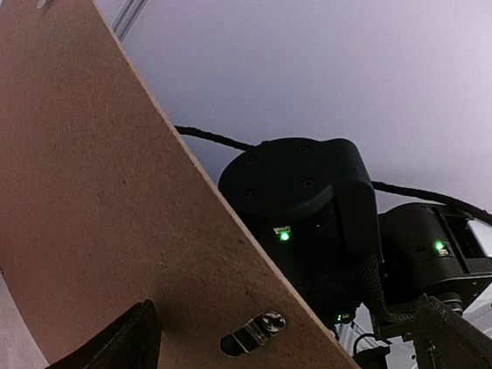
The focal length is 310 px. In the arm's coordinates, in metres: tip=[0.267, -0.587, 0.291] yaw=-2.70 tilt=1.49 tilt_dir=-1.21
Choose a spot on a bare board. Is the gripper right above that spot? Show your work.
Bare board: pixel (115, 220)
Going straight down, the gripper lands at: (284, 321)
Error right in the image ≈ -0.062 m
Error up in the image ≈ 0.018 m
Image right, in the arm's axes = (cos(yaw), sin(yaw)) = (cos(-2.70), sin(-2.70)) = (-0.904, -0.427)
Image up, in the arm's axes = (-sin(yaw), cos(yaw)) = (0.427, -0.904)
Move = error right × image right + error up × image up = -0.062 × (-0.904, -0.427) + 0.018 × (0.427, -0.904) = (0.064, 0.010) m
New position = tip + move = (0.267, -0.587) + (0.064, 0.010) = (0.331, -0.577) m
Length of the move = √(0.064² + 0.010²) = 0.065 m
Lined up (within 0.02 m)? 0.065 ≥ 0.02, so no
